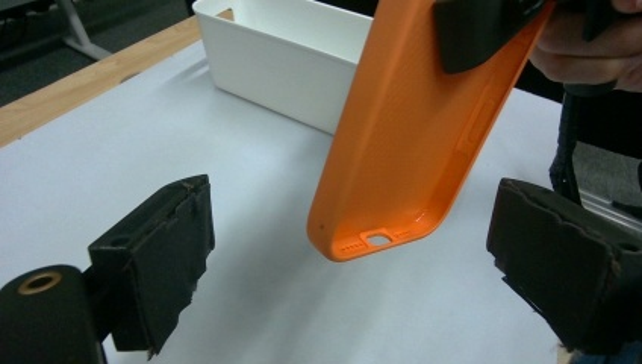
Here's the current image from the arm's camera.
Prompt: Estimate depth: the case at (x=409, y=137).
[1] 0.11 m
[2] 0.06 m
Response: 1

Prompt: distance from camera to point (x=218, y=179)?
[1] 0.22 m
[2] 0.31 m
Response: 2

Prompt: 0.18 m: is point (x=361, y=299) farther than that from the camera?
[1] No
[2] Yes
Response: 2

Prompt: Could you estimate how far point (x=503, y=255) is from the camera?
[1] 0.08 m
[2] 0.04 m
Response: 1

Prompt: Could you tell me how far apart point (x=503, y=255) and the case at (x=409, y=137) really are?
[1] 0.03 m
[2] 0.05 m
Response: 2

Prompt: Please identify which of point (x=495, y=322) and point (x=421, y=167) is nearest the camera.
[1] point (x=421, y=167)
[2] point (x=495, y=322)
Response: 1

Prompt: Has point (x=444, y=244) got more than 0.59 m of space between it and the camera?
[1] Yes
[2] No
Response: 2

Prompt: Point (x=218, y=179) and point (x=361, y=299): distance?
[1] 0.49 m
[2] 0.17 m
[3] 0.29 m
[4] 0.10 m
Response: 2

